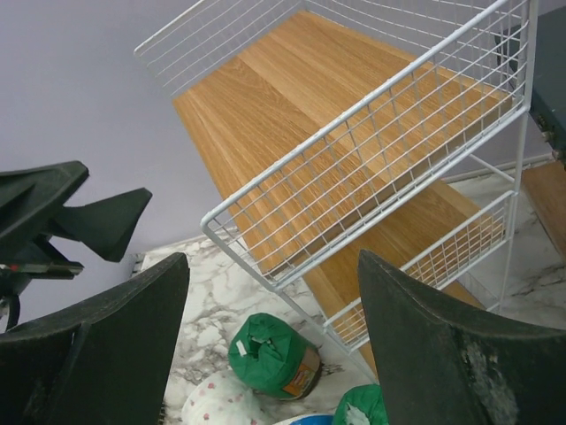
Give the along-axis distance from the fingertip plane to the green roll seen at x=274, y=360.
around 0.075 meters
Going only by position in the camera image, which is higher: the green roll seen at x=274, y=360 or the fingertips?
the fingertips
